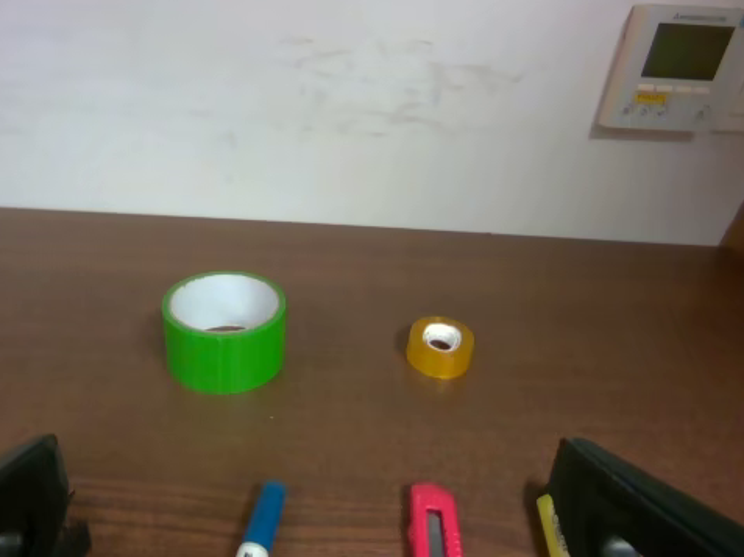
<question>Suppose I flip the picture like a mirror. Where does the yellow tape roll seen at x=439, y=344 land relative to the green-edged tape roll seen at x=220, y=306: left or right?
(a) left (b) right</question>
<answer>a</answer>
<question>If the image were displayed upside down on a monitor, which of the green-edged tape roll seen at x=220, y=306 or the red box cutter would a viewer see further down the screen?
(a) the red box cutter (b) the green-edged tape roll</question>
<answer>b</answer>
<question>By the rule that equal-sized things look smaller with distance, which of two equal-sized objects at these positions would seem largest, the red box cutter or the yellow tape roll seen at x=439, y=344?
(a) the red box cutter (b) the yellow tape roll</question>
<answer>a</answer>
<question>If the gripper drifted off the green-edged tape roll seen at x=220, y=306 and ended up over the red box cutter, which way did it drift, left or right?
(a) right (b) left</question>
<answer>a</answer>
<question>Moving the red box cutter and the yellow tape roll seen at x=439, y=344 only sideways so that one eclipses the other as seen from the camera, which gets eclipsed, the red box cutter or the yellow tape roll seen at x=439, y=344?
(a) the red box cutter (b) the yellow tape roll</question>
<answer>b</answer>
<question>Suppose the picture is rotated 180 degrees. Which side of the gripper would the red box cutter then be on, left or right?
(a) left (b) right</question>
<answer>a</answer>
